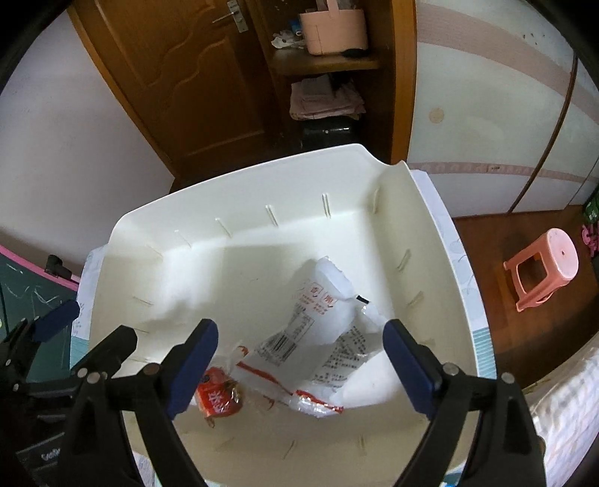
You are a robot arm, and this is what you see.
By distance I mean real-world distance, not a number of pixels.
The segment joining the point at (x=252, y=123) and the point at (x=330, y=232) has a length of 1.171 m.
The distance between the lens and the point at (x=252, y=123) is 1.109 m.
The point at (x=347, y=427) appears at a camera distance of 0.150 m.
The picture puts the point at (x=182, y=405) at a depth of 0.064 m.
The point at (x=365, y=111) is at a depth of 0.697 m.
